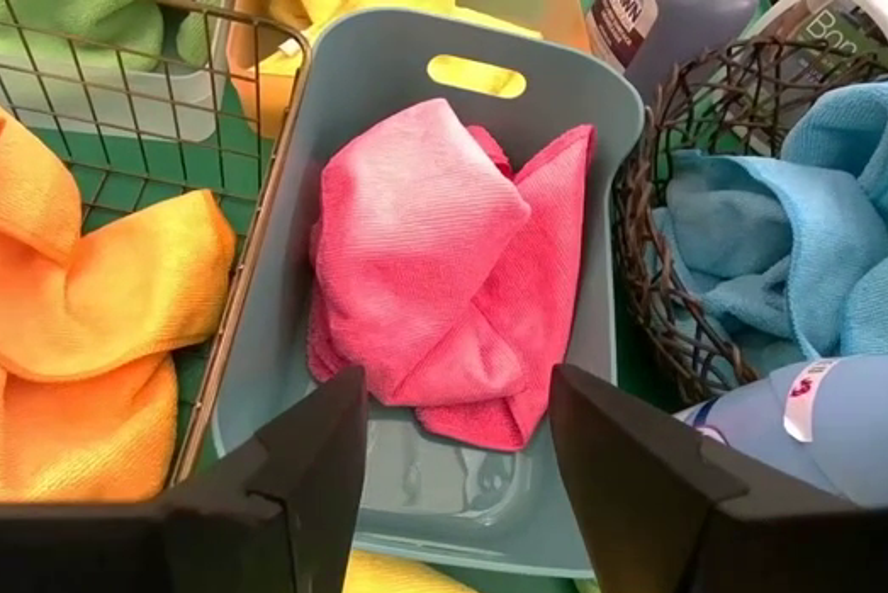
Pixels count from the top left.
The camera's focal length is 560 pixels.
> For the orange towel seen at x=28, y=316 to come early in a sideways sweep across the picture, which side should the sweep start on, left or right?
Left
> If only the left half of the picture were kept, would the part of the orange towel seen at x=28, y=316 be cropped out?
No
